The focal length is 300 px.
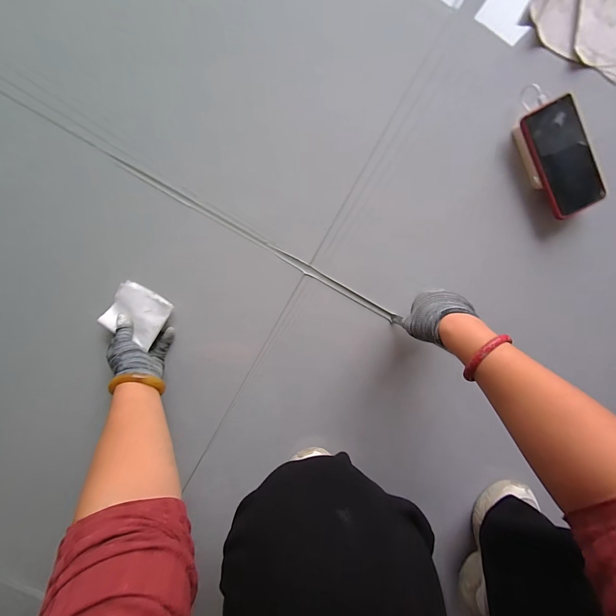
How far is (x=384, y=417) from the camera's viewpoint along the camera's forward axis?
521 millimetres

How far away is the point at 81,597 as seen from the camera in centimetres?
19.6

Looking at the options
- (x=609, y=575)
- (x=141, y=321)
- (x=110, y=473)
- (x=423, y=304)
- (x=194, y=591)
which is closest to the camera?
(x=609, y=575)

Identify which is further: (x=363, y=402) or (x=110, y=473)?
(x=363, y=402)

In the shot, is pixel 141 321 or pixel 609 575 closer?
pixel 609 575

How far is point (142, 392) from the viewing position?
40.4 centimetres

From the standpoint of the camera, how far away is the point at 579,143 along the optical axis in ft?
1.437

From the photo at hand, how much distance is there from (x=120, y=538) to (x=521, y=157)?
2.206 feet

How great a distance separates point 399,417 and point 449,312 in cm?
22.7

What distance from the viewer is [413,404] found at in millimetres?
526

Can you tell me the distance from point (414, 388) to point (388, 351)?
0.272 ft

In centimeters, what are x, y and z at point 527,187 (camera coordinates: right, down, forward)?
(35.0, -19.2, 48.1)

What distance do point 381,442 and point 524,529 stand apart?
26.4 centimetres

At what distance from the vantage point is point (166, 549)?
0.772 ft

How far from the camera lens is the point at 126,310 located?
1.598 feet

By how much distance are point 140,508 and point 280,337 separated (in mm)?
302

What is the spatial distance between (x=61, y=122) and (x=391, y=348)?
0.636m

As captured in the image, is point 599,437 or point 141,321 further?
point 141,321

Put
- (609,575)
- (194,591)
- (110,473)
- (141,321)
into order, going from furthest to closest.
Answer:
1. (141,321)
2. (110,473)
3. (194,591)
4. (609,575)

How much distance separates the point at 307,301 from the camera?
506 millimetres

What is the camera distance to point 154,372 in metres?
0.453

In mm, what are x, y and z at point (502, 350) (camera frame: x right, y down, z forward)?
(208, 45, 321)

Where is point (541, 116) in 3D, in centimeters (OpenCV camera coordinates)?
(33.9, -27.9, 43.8)
